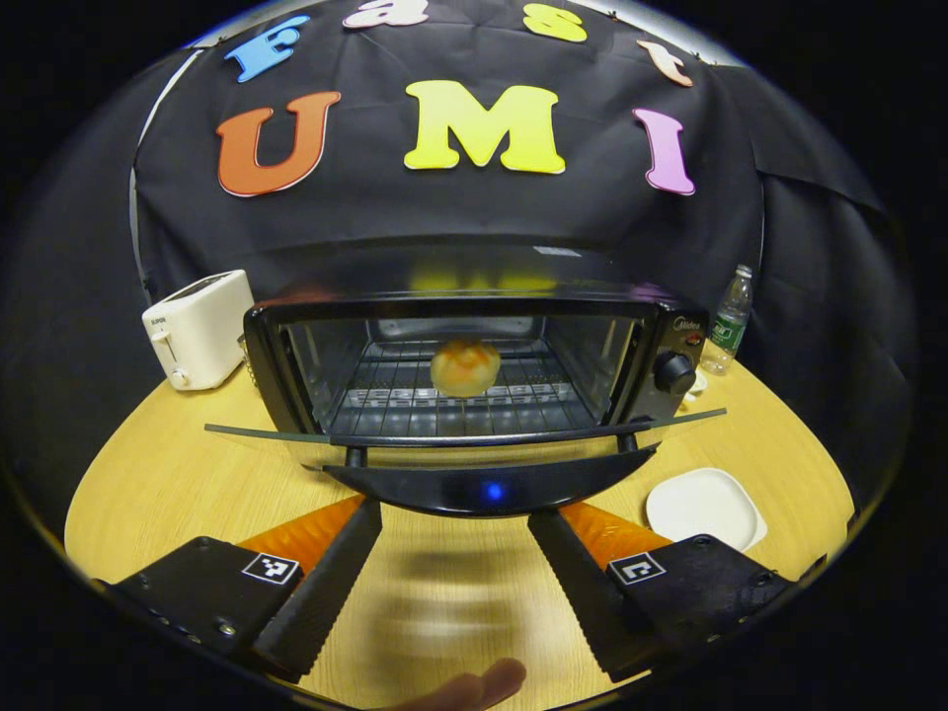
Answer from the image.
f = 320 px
Planning a pinch grasp on the bun: how wide is it?
a. 61 millimetres
b. 103 millimetres
c. 299 millimetres
d. 176 millimetres

a. 61 millimetres

Along the viewing direction, how far away is the white plate seen at (698, 502)?
a. 57 millimetres
b. 109 millimetres
c. 207 millimetres

c. 207 millimetres

Need depth of the bun from the camera.
a. 269 millimetres
b. 398 millimetres

a. 269 millimetres

What's the spatial distance between the white plate seen at (698, 502) and the bun seen at (466, 358)?
a. 397 millimetres
b. 276 millimetres

b. 276 millimetres

